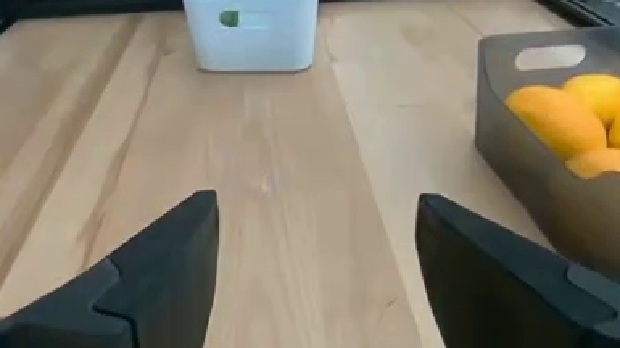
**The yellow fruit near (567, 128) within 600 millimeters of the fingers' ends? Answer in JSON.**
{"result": true}

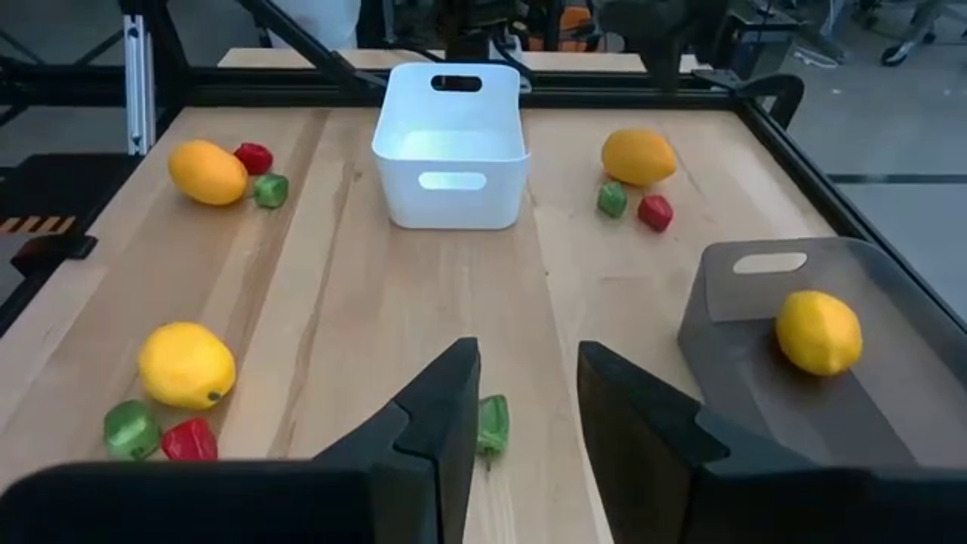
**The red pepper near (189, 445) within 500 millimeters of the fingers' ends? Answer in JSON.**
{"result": true}

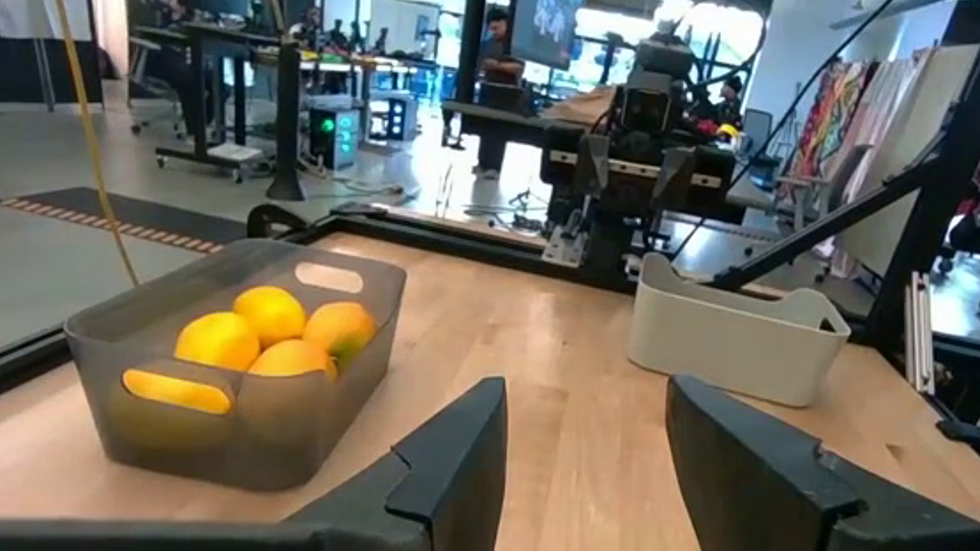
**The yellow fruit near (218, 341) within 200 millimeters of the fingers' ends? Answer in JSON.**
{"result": false}

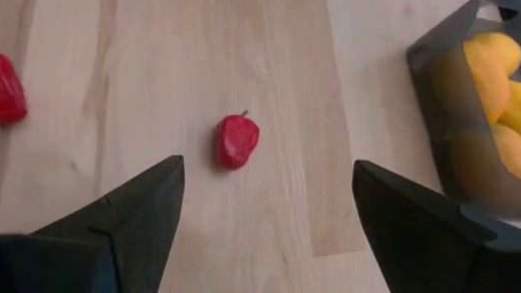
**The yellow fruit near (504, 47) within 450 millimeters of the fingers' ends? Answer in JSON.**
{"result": true}

